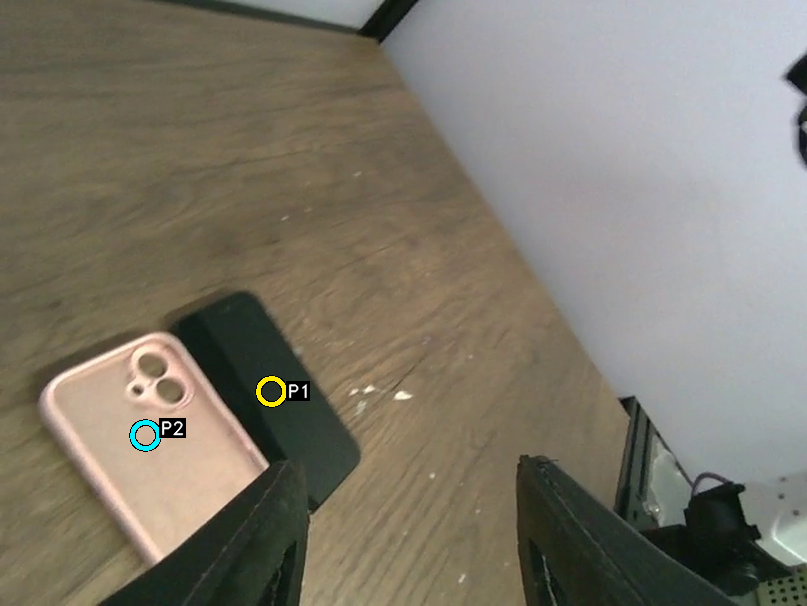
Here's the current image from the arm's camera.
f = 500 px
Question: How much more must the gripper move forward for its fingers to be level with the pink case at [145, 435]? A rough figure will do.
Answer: 14 cm

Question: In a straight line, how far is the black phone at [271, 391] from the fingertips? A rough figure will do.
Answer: 25 cm

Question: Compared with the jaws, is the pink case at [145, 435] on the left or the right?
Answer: left

